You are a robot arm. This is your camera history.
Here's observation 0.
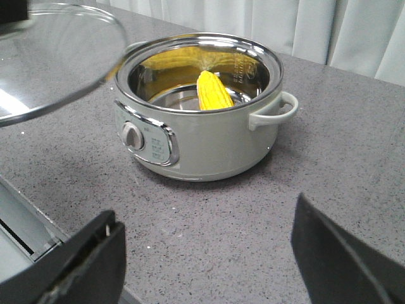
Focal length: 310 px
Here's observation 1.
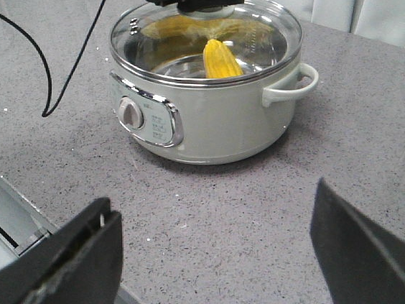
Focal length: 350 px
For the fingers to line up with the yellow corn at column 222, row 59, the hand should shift 14 mm right.
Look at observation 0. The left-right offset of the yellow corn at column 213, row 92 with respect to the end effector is 14 mm right.
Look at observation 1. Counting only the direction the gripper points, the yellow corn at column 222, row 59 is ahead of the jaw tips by 372 mm.
